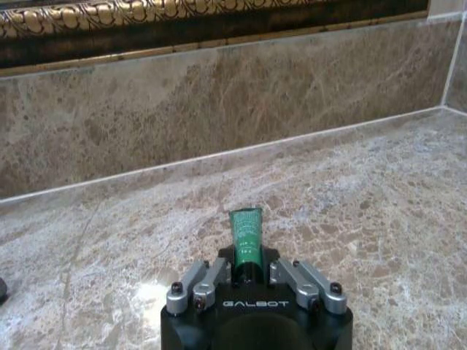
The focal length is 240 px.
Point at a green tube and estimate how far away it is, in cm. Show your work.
Location: (245, 220)
Endpoints: (233, 238), (260, 238)
Apparent size = 260 - 233 = 27 px
True size: about 2.3 cm
Depth = focal length * true size / apparent size = 240 * 2.3 / 27 = 20.4 cm
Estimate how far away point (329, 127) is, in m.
0.41
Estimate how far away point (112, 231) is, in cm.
27.2
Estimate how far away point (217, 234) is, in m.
0.26
